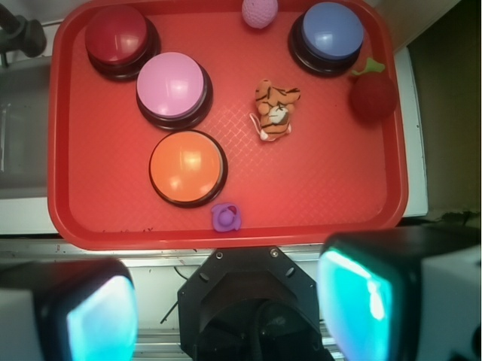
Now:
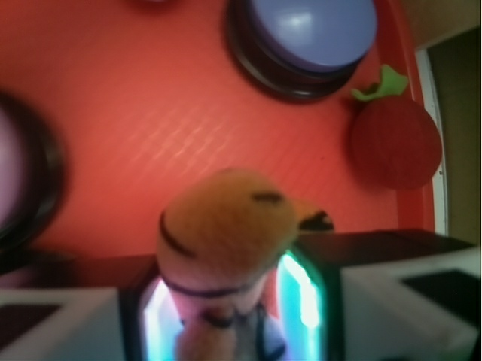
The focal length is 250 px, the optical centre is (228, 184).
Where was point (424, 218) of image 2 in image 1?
[398, 143]
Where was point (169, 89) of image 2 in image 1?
[262, 68]
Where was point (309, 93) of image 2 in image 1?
[330, 70]
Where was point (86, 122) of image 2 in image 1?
[224, 80]
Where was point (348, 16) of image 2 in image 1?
[347, 34]
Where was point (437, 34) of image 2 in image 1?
[402, 41]
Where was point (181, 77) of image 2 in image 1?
[267, 63]
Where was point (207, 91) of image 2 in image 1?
[279, 70]
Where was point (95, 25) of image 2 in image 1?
[230, 37]
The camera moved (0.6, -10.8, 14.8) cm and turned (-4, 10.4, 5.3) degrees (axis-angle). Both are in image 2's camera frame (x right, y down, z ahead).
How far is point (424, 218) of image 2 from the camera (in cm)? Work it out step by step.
Same point in image 1: (398, 143)
Lens distortion: too large to triangulate
Estimated depth ≈ 16.1 cm
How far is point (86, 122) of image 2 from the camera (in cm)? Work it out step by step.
Same point in image 1: (224, 80)
Lens distortion: too large to triangulate
Estimated depth ≈ 13.1 cm
